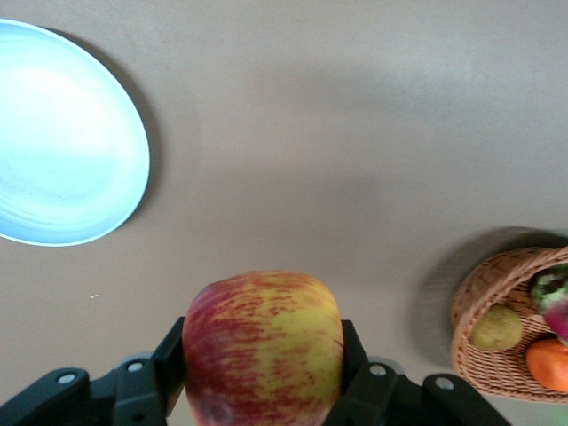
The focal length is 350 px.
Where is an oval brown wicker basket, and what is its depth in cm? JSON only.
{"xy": [498, 373], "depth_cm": 49.4}
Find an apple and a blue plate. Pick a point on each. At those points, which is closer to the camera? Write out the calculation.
Apple: at (263, 333), depth: about 10.9 cm
Blue plate: at (75, 153), depth: about 32.5 cm
Depths: 10.9 < 32.5
Closer to the camera: apple
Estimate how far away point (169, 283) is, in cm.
40.5
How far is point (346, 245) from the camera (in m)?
0.415
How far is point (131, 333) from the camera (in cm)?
42.8
